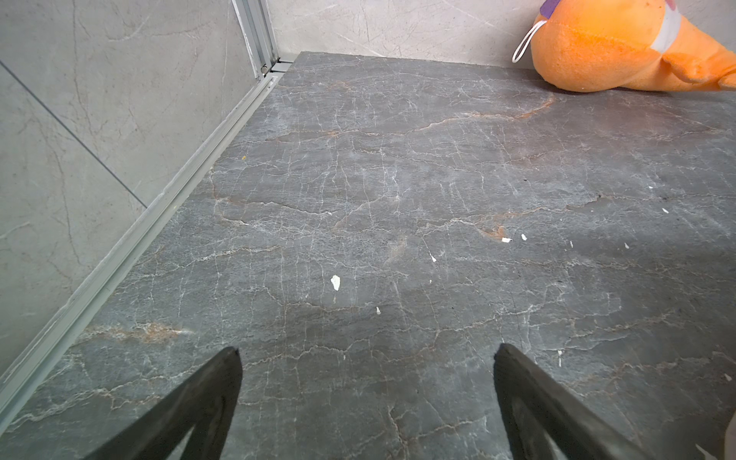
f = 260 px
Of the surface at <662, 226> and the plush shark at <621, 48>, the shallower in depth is the surface at <662, 226>.
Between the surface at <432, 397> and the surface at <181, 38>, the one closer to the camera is the surface at <432, 397>.
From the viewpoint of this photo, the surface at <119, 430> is 13 cm away.
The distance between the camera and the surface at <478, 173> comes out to 23 cm.
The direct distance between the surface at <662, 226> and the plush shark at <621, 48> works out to 16 cm.
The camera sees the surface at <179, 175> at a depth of 28 cm.
